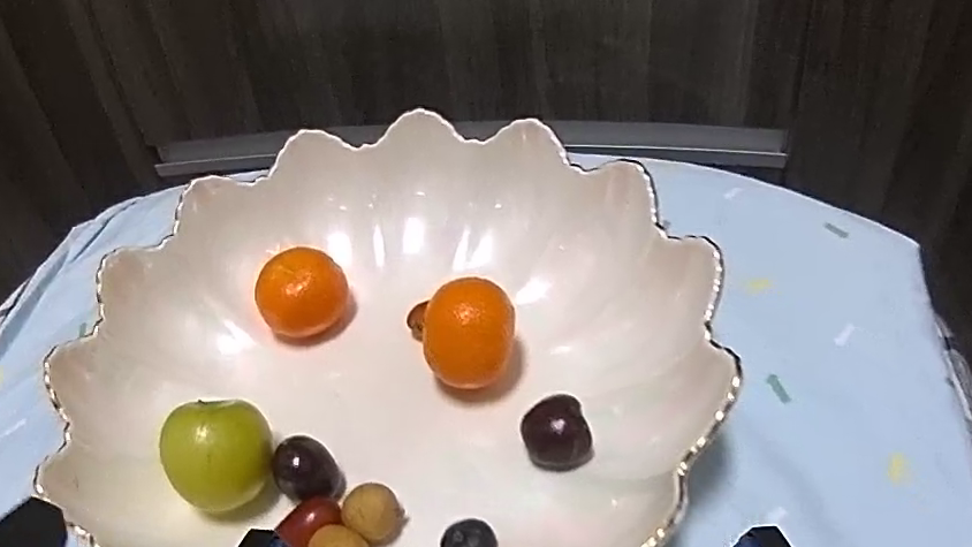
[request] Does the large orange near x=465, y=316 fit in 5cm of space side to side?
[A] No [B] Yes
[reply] B
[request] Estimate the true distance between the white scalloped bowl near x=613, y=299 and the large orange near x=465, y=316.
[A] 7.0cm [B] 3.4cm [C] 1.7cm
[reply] A
